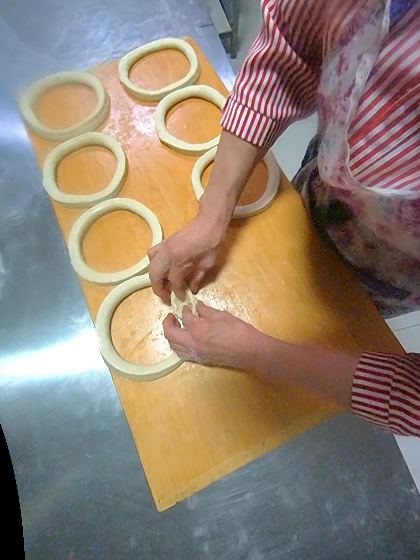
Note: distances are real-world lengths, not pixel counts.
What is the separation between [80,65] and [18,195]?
336 millimetres

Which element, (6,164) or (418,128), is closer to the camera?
(418,128)

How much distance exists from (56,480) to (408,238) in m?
0.503

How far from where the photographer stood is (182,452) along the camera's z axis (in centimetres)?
36.8

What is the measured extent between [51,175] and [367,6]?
0.508 m

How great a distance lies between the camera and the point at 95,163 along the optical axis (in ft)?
1.704

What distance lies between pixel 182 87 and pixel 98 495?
27.81 inches

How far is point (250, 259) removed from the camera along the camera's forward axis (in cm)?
44.7

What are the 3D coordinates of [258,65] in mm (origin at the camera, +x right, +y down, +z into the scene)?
(52, -231, 287)

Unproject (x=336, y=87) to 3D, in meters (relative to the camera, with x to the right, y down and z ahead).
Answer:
(0.105, -0.160, 0.223)

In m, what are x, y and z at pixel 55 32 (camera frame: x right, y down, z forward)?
(-0.349, -0.559, 0.606)

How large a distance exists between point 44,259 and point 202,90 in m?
0.447

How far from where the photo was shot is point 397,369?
25.1cm

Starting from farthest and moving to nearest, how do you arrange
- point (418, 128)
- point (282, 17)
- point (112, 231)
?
point (112, 231)
point (282, 17)
point (418, 128)

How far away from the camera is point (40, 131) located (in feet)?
1.693

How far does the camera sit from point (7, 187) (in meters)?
0.494

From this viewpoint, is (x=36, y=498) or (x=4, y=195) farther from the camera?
(x=4, y=195)

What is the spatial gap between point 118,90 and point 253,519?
0.777 m

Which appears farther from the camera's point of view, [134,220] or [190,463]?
[134,220]

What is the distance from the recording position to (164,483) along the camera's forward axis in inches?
13.88

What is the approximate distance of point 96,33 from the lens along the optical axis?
0.624 metres

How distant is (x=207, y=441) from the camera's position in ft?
1.216

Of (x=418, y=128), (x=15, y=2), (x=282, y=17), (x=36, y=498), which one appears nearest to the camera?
(x=418, y=128)
